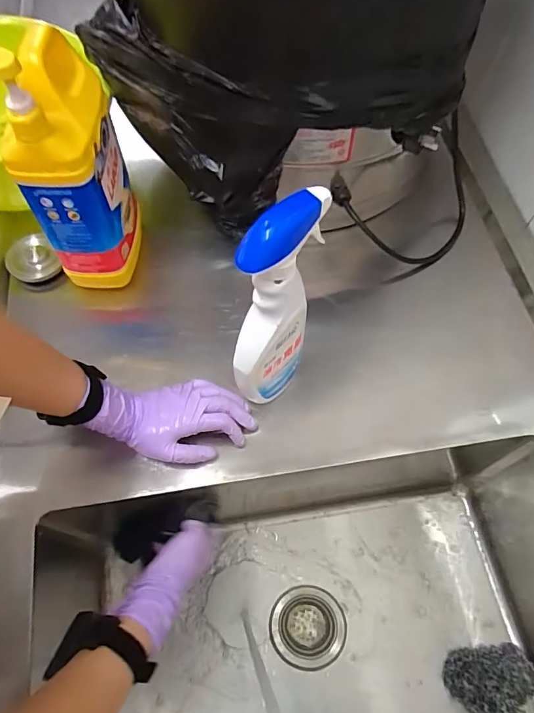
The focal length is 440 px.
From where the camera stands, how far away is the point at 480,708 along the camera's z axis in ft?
1.80

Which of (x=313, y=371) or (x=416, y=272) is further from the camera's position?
(x=416, y=272)

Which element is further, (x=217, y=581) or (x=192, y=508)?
(x=217, y=581)

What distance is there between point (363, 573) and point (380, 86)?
651mm

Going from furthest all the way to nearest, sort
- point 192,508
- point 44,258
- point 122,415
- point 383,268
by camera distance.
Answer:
point 383,268 → point 44,258 → point 192,508 → point 122,415

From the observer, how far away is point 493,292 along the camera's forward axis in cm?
63.1

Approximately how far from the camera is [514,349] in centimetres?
59.3

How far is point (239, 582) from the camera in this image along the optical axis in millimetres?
645

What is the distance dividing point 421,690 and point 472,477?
320 mm

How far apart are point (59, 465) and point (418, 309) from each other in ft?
1.81

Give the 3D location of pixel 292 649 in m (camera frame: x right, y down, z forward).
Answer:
(0.039, 0.444, 0.609)

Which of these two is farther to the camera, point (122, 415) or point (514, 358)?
point (514, 358)

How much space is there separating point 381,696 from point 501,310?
1.856ft

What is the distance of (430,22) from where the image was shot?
499 millimetres

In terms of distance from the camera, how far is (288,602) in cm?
64.6

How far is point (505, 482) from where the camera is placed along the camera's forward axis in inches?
27.29

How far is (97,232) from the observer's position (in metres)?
0.56

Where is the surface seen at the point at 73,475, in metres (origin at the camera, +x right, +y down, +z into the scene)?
(-0.273, 0.171, 0.595)

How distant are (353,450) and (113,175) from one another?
1.459 ft

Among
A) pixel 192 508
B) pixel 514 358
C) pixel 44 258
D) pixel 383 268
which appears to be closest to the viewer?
pixel 192 508

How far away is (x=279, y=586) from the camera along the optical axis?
2.112 ft

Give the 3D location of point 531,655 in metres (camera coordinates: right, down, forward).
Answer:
(0.384, 0.435, 0.590)

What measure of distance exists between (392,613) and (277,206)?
0.60m
